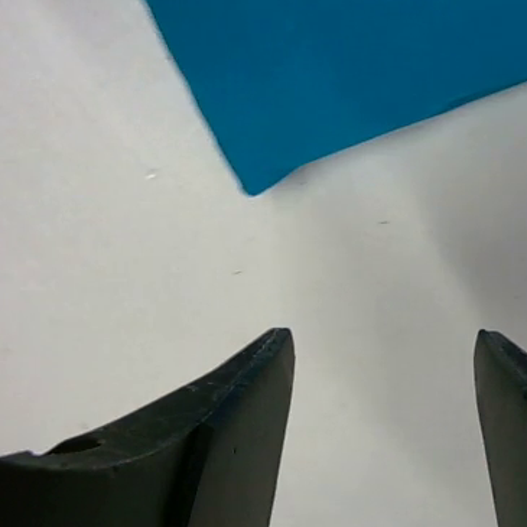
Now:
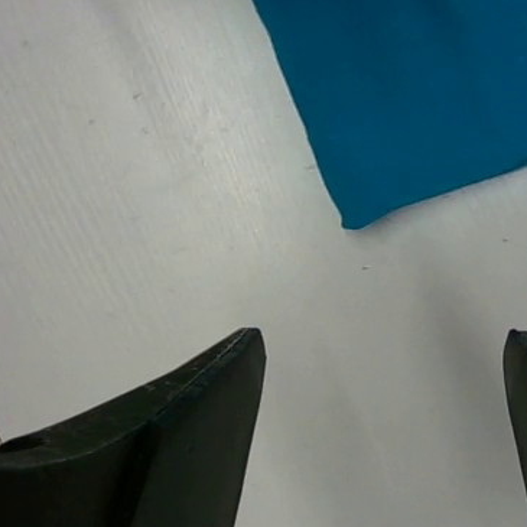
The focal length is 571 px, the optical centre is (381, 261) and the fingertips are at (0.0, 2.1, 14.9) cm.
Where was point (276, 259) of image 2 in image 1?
[175, 231]
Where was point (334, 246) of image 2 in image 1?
[236, 214]
